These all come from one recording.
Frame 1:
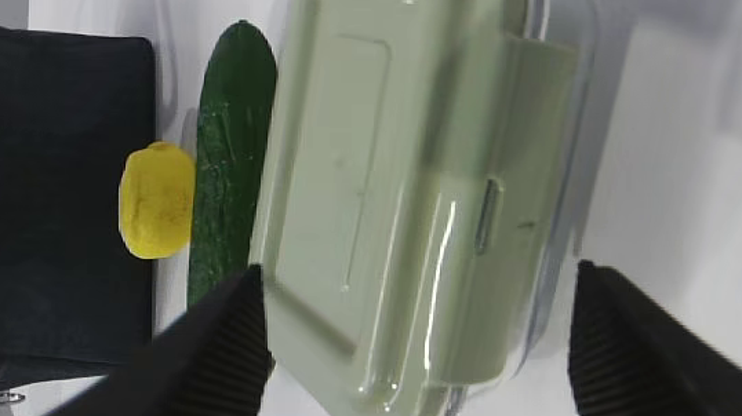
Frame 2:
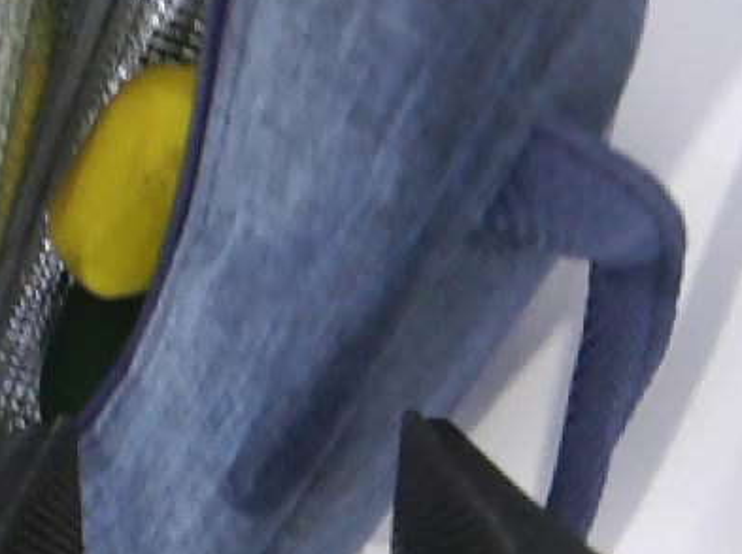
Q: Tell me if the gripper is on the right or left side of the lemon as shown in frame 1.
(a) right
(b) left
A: a
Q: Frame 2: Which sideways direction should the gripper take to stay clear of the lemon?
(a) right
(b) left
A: a
